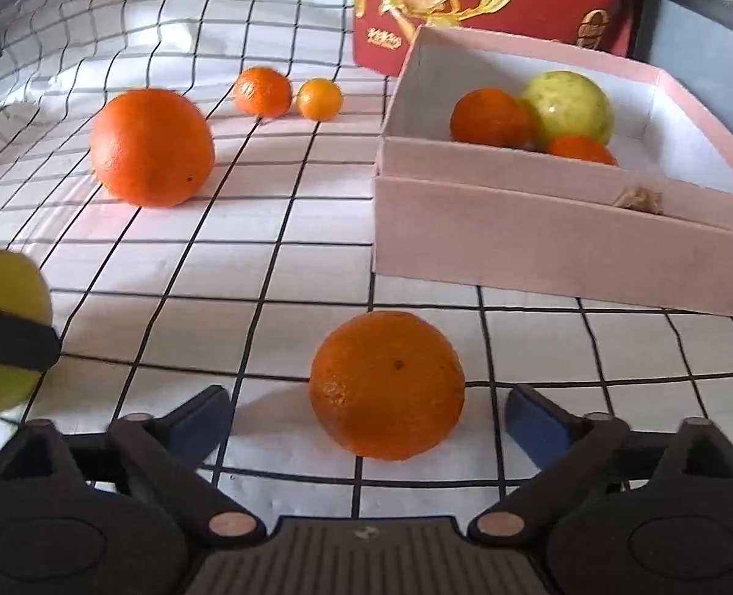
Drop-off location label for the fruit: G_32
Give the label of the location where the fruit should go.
The fruit should go to the location labelled G_32.
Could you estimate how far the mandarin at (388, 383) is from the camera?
About 12.5 centimeters
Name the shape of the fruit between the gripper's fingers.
Round, roughly spherical
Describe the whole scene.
Several orange and yellow-green fruits sit on a white cloth with a black grid pattern, and some of them are inside a pink box. A red package stands behind the box. The dark fingers of a gripper are visible at the bottom, on either side of an orange fruit.
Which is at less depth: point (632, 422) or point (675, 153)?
Point (632, 422)
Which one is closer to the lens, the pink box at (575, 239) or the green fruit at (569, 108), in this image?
The pink box
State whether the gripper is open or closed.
The gripper is open.
